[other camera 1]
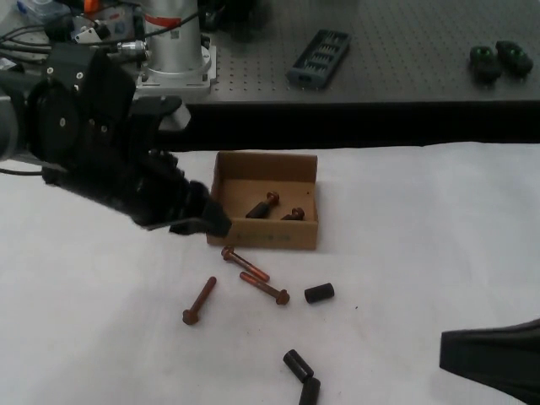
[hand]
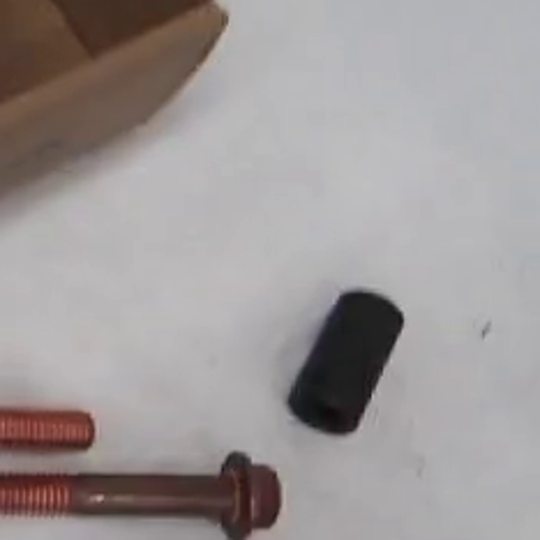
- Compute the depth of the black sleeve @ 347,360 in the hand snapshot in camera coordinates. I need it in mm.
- 271 mm
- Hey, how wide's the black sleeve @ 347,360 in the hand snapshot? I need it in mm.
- 18 mm
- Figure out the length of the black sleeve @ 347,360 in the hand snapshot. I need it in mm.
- 36 mm
